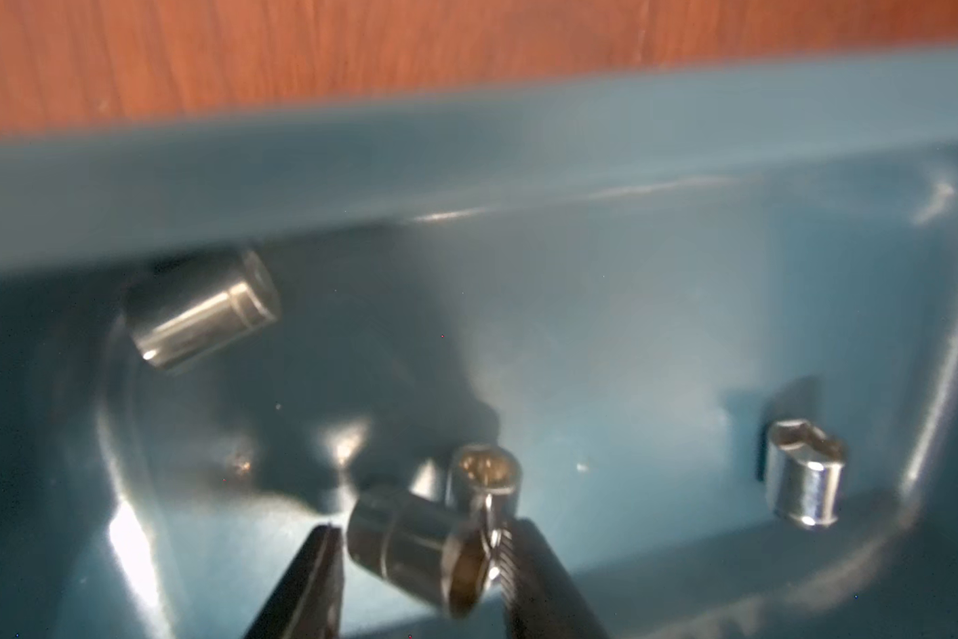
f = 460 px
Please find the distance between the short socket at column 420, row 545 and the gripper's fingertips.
8 millimeters

